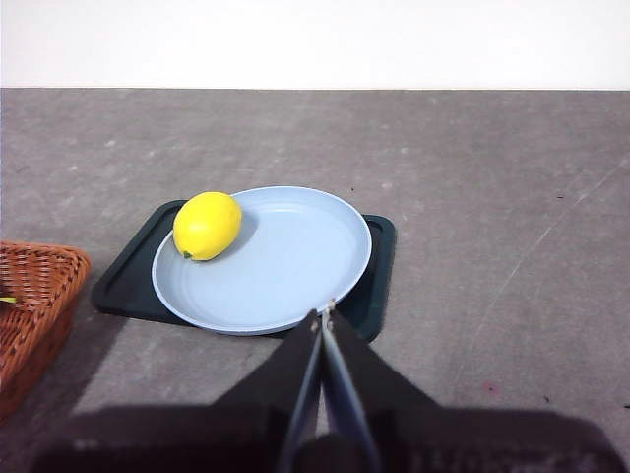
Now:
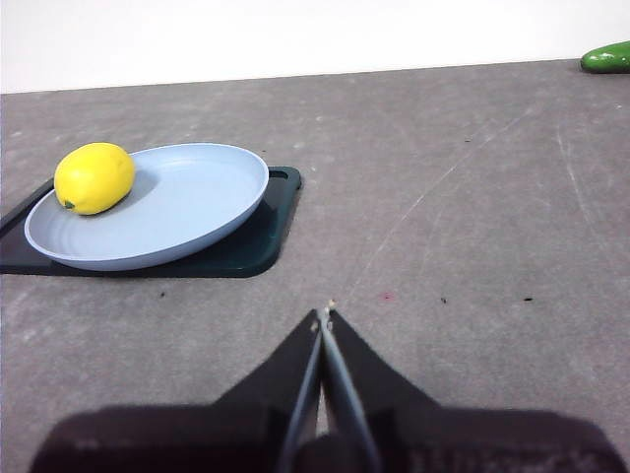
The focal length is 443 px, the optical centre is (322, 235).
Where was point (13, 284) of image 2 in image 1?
[141, 330]
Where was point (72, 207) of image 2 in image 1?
[190, 257]
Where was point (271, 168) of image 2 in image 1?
[364, 217]
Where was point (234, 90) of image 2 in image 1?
[314, 104]
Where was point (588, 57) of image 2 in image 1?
out of view
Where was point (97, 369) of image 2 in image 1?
hidden
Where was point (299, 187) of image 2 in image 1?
[393, 242]
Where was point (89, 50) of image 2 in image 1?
[172, 53]
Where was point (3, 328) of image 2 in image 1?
[141, 381]
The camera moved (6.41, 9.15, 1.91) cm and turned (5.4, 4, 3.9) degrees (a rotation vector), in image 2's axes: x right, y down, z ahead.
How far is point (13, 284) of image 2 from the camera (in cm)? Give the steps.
In image 1: (141, 330)
Lens distortion: small
With the camera's turn undone = (141, 330) rotated by (-5.4, -4, -3.9) degrees = (107, 393)
Shift in y = 393 - 284 = 109 px
Pixels from centre = 393 - 235 = 158 px
Depth = (focal length * move down - pixels from centre * move ahead) / shift = (443 * 9.15 - 158 * 1.91) / 109 = (4053.45 - 301.78) / 109 = 3751.67 / 109 = 34.4 cm
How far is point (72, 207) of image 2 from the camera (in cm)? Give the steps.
In image 1: (190, 257)
Lens distortion: small
With the camera's turn undone = (190, 257) rotated by (-5.4, -4, -3.9) degrees = (157, 311)
Shift in y = 311 - 207 = 104 px
Pixels from centre = 311 - 235 = 76 px
Depth = (focal length * move down - pixels from centre * move ahead) / shift = (443 * 9.15 - 76 * 1.91) / 104 = (4053.45 - 145.16) / 104 = 3908.29 / 104 = 37.6 cm
